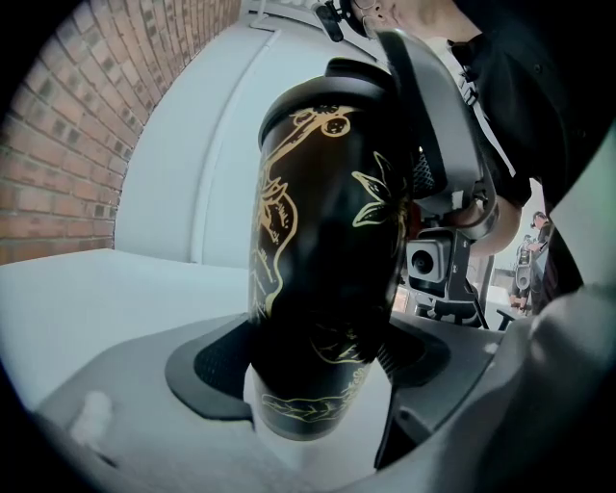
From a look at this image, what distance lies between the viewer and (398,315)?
0.286 ft

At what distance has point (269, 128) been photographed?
7.5 centimetres

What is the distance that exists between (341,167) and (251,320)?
0.10 m

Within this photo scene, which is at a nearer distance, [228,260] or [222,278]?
[222,278]

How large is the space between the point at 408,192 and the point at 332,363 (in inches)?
4.15

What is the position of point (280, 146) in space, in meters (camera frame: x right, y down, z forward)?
(-0.016, -0.052, 0.069)

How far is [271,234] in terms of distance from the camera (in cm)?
7.1

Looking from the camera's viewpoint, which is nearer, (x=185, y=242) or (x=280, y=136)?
(x=280, y=136)

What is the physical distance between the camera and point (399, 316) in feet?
0.28

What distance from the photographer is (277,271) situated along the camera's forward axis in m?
0.07

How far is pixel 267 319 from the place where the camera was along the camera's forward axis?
74 millimetres

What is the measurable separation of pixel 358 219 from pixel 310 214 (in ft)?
0.07

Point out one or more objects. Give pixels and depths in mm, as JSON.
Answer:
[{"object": "black bottle", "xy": [327, 221], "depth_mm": 62}]

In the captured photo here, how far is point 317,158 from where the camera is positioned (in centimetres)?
6.1

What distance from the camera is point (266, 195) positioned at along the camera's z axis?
0.07 meters

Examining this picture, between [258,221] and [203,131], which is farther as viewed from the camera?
[203,131]

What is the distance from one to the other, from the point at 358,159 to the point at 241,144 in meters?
0.61

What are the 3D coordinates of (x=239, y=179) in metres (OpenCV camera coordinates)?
(-0.262, -0.237, 0.484)
